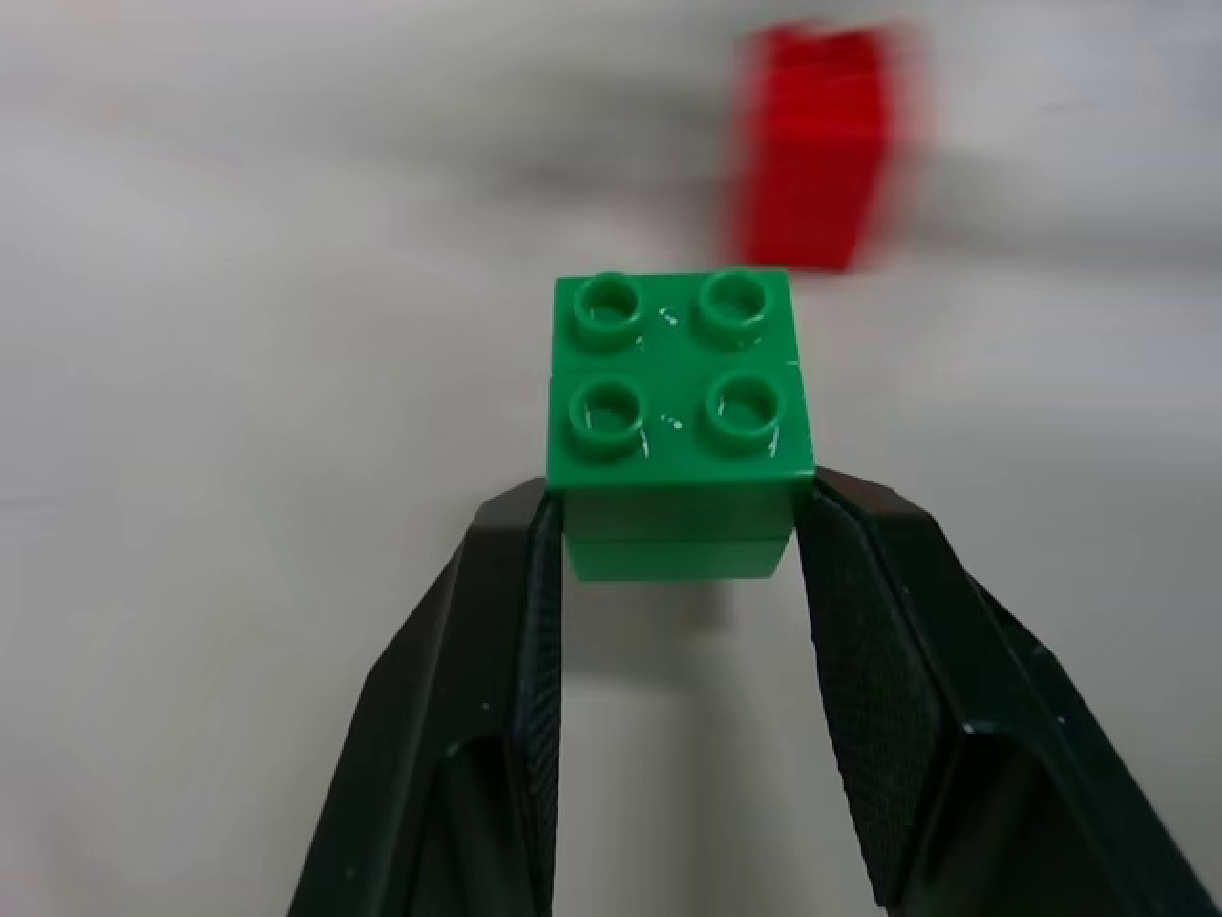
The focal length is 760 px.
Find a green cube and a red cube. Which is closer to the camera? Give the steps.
Green cube: pixel (680, 449), depth: about 9.2 cm
Red cube: pixel (816, 119), depth: about 13.6 cm
Comparison: 9.2 < 13.6
Closer: green cube
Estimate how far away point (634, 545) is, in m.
0.106
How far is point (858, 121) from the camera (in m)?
0.136
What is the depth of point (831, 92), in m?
0.139
